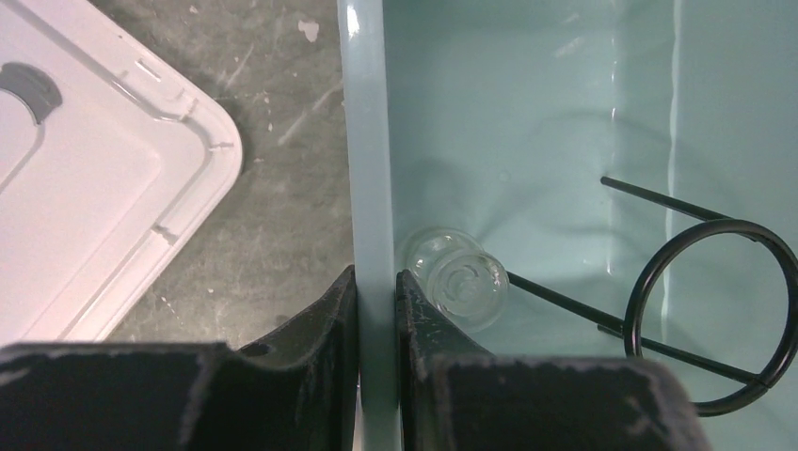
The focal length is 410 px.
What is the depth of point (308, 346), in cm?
7.8
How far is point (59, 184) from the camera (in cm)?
21.7
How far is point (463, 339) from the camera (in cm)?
8.4
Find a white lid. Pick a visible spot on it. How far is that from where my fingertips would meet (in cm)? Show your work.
Where the fingertips would meet: at (381, 275), depth ≈ 14.9 cm
White lid: at (120, 150), depth ≈ 22.2 cm
Ahead = object depth − fingertip depth = 22.2 − 14.9 = 7.3 cm
Right of the fingertips ≈ -14.7 cm
Down from the fingertips ≈ -6.0 cm
Total distance = √(ahead² + right² + down²) = √(7.3² + (-14.7)² + (-6.0)²) = 17.5 cm
